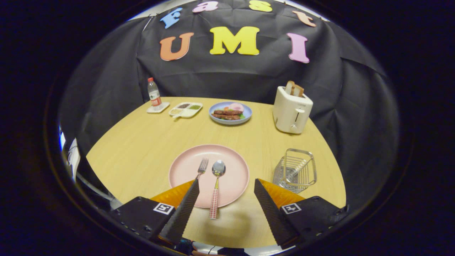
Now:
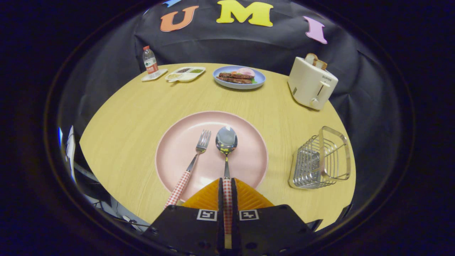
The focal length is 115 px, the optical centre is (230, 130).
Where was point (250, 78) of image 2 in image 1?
[238, 114]
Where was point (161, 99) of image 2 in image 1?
[167, 132]
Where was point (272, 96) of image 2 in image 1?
[257, 127]
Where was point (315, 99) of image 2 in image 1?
[293, 125]
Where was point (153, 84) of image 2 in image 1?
[158, 117]
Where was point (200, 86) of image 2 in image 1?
[199, 122]
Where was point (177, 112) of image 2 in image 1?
[182, 144]
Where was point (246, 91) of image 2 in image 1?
[236, 126]
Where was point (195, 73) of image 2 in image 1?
[194, 110]
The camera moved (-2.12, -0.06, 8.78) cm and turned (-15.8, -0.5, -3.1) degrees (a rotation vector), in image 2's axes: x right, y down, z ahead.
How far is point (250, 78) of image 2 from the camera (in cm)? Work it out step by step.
Same point in image 1: (238, 114)
Lens distortion: too large to triangulate
Depth by eye: about 36.6 cm
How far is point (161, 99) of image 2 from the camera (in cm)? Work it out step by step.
Same point in image 1: (167, 132)
Lens distortion: too large to triangulate
Depth by eye: about 30.3 cm
